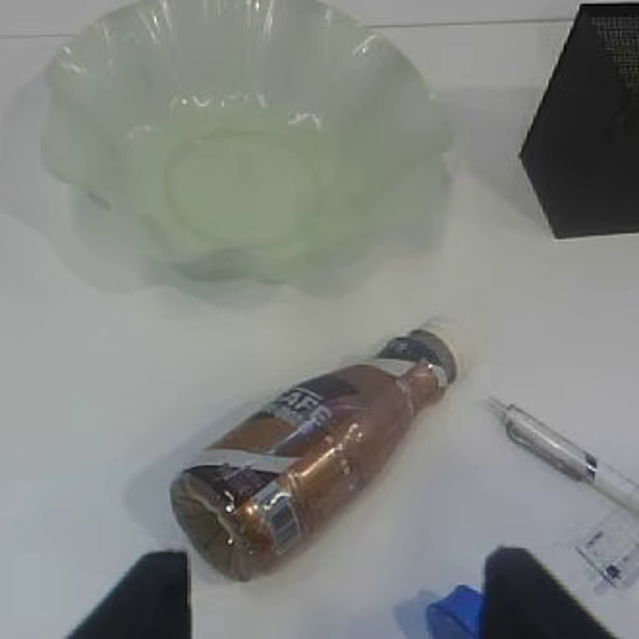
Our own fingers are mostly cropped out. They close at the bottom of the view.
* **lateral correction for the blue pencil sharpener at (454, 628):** Right.
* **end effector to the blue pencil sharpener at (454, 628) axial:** 227 mm.
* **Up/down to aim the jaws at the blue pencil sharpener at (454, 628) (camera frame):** Down.
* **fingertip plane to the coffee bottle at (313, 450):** 256 mm.
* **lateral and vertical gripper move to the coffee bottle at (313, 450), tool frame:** 7 mm to the left; 101 mm down.
